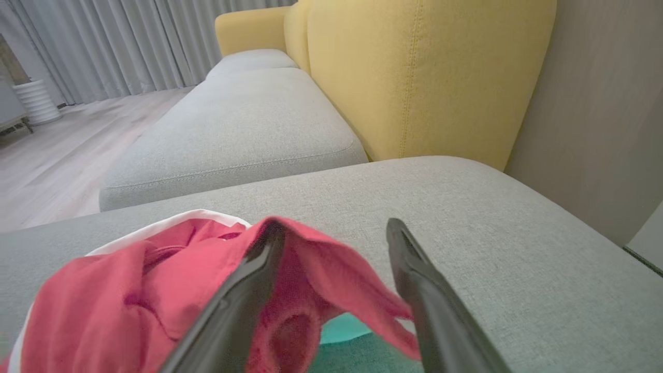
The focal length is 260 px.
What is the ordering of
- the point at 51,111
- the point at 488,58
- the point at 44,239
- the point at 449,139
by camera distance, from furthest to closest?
the point at 51,111 → the point at 449,139 → the point at 488,58 → the point at 44,239

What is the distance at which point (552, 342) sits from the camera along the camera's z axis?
0.166m

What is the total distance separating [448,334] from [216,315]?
0.203 ft

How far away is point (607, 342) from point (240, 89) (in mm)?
1017

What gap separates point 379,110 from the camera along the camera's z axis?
1.806 ft

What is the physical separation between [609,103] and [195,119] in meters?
0.844

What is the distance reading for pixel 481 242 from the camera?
240mm

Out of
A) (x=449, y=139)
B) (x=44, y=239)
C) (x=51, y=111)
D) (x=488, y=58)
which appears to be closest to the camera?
(x=44, y=239)

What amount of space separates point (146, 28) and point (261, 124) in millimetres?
3264

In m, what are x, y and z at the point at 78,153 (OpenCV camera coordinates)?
(-1.602, -0.343, 1.551)

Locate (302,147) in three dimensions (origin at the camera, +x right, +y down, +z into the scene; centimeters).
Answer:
(-6.1, -12.2, 52.3)

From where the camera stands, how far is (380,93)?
0.530 metres

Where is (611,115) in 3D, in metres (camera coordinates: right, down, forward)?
(0.471, -0.154, 0.405)

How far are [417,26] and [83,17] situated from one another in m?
3.784

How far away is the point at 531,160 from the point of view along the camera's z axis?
0.555 meters

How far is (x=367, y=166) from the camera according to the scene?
0.404 m

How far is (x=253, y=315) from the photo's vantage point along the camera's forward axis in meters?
0.081

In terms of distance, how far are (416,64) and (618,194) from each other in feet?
1.373

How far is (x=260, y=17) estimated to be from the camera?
85.72 inches

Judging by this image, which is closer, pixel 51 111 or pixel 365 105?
pixel 365 105

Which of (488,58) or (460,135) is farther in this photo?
(460,135)

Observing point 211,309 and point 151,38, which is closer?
point 211,309

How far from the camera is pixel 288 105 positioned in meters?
0.698
